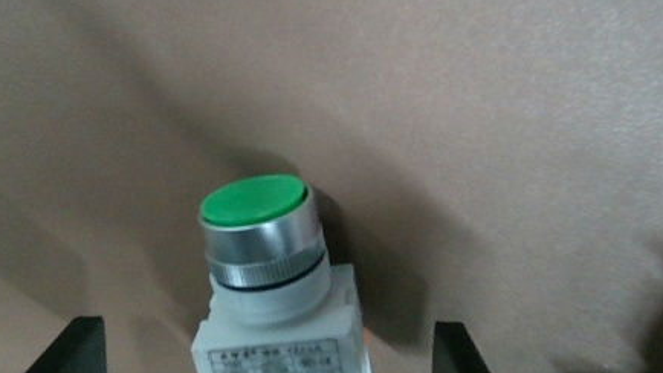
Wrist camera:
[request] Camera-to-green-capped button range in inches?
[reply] approximately 4.9 inches
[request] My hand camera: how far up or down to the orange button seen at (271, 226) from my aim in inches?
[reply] not in the image
